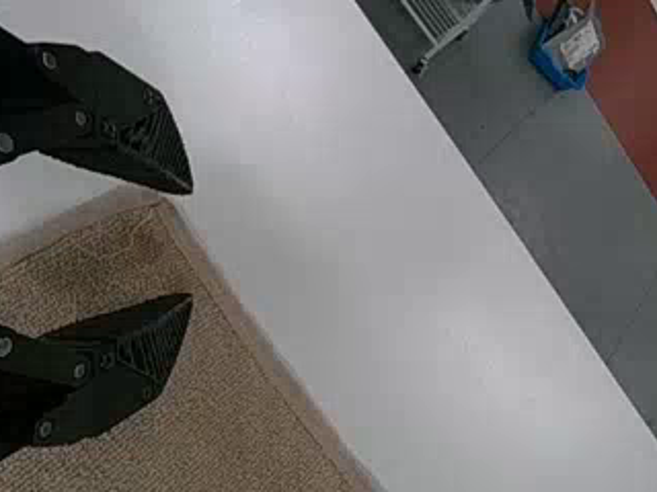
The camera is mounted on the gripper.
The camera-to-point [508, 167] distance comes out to 145.8 centimeters.
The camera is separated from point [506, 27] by 159.0 centimeters.
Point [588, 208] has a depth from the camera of 159.5 centimeters.
